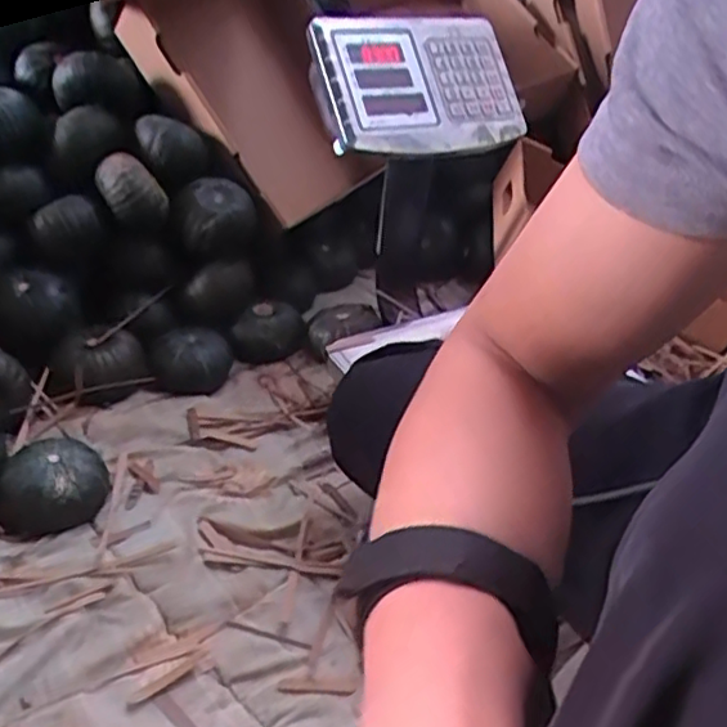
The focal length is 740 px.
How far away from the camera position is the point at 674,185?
255 mm

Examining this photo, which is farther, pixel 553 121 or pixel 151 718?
pixel 553 121

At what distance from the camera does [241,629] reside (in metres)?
0.604

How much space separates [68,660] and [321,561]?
8.68 inches

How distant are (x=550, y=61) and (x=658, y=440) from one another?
2.916ft

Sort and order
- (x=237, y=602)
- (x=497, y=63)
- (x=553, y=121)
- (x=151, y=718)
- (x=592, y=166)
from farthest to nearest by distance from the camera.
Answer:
1. (x=553, y=121)
2. (x=497, y=63)
3. (x=237, y=602)
4. (x=151, y=718)
5. (x=592, y=166)

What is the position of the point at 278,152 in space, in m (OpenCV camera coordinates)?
(-0.121, -0.301, 1.061)

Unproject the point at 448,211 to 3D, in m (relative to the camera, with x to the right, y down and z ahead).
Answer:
(0.129, -0.231, 1.135)

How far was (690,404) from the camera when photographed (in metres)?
0.486

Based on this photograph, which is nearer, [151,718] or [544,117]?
[151,718]

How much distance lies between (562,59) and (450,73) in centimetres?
40.9

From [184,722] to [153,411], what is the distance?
379 mm

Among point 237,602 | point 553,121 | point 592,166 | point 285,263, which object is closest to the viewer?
point 592,166

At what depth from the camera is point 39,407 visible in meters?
0.798

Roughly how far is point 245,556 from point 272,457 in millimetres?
140

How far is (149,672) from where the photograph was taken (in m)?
0.571

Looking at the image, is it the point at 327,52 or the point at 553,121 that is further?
the point at 553,121

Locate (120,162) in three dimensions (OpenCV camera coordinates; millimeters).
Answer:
(-288, -237, 880)

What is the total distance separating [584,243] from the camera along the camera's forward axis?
0.935 feet

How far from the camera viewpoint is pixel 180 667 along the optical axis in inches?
22.33

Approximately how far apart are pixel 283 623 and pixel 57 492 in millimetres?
239

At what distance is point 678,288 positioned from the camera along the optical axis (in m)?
0.273

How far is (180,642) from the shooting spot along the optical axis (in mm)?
599
